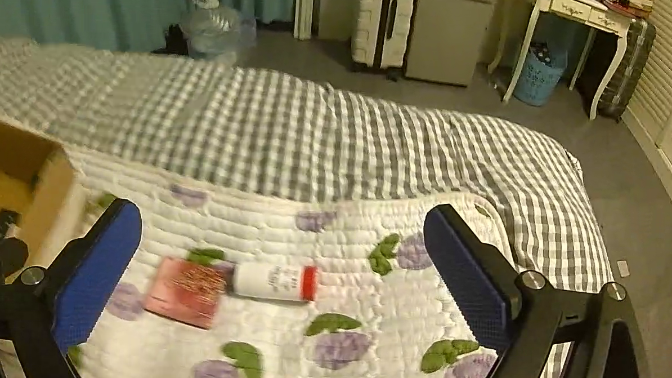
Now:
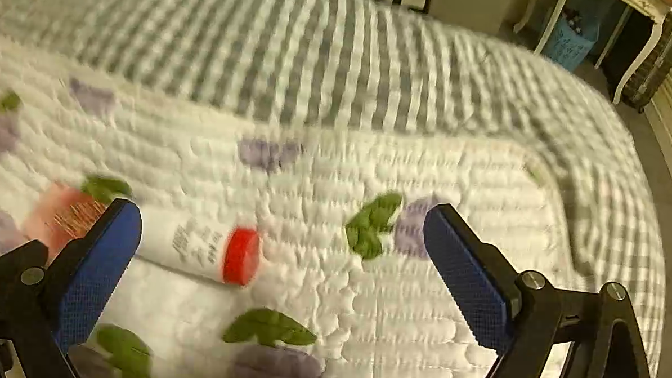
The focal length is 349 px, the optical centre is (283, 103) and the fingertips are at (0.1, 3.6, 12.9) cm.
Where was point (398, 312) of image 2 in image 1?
[407, 300]
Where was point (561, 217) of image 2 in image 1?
[504, 234]
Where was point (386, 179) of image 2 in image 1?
[389, 227]
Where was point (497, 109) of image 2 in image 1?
[458, 169]
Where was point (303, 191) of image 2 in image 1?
[340, 241]
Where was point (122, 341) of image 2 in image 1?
[240, 350]
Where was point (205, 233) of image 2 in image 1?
[287, 272]
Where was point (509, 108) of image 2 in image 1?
[467, 167]
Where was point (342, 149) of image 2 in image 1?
[360, 212]
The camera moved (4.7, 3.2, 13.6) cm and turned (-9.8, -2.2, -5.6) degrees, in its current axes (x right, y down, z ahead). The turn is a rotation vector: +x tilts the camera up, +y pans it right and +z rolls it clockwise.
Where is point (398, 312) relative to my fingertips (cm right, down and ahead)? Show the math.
Match in image 1: (407, 300)
Lens distortion: too large to triangulate
Depth by eye ≈ 15.4 cm
Right of the camera ≈ 6.1 cm
Down from the camera ≈ 11.1 cm
From the fingertips = (right, down, depth) - fingertips = (6.1, 11.1, 15.4) - (0.1, 3.6, 12.9) = (6.0, 7.5, 2.5) cm
Between the fingers? no
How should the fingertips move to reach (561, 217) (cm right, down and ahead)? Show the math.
Match in image 1: (504, 234)
Lens distortion: too large to triangulate
Depth by eye ≈ 16.2 cm
Right of the camera ≈ 18.0 cm
Down from the camera ≈ 7.3 cm
From the fingertips = (right, down, depth) - fingertips = (18.0, 7.3, 16.2) - (0.1, 3.6, 12.9) = (17.9, 3.7, 3.3) cm
Between the fingers? no
